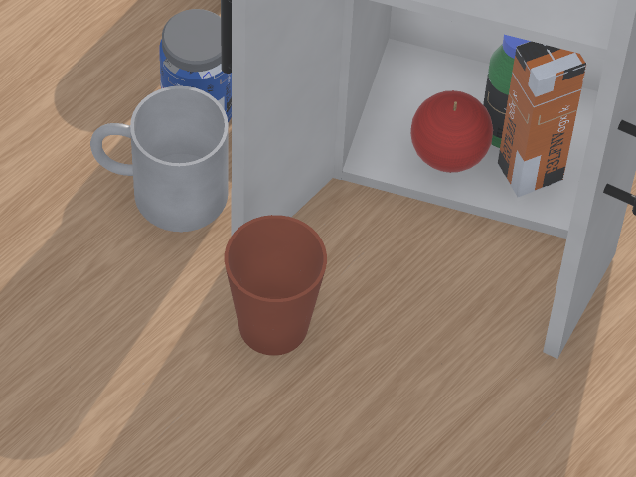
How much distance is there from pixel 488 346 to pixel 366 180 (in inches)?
7.49

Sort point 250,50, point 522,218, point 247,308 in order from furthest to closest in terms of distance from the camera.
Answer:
point 522,218 → point 247,308 → point 250,50

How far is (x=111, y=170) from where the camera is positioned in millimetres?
2174

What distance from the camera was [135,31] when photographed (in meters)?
2.29

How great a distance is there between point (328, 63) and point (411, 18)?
220 mm

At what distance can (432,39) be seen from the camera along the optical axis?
225.9 centimetres

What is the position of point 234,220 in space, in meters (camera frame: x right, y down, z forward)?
(-0.071, -0.015, 2.112)

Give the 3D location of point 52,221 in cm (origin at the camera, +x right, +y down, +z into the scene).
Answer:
(-23.0, -1.5, 217.7)

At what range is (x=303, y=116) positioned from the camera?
6.787 feet

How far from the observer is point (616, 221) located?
6.846ft

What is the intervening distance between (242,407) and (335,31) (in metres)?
0.32

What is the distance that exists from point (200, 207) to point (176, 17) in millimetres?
164

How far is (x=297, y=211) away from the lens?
2.19 m

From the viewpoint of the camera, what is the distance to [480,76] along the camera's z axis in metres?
2.26

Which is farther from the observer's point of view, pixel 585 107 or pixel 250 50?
pixel 585 107

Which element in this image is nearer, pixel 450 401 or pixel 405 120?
pixel 450 401

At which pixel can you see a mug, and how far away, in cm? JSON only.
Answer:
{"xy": [174, 139], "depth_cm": 219.4}

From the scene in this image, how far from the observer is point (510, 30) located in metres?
1.97
